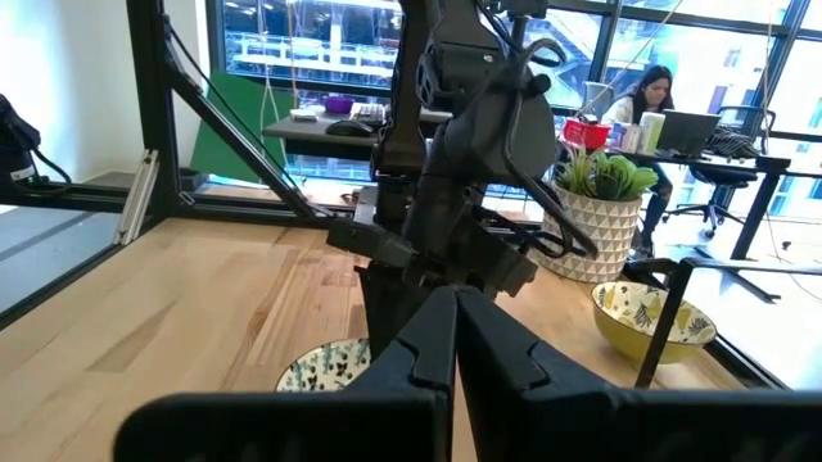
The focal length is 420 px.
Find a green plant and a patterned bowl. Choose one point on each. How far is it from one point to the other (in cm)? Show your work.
Green plant: pixel (600, 177), depth ≈ 58.6 cm
Patterned bowl: pixel (629, 302), depth ≈ 49.2 cm
Offset in the image plane ≈ 16.1 cm
Depth offset = 58.6 - 49.2 = 9.4 cm
Total distance = √(offset in the image plane² + depth offset²) = √(16.1² + 9.4²) = 18.6 cm
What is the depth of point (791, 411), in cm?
3.5
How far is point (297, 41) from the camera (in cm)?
314.6
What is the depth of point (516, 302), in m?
0.537
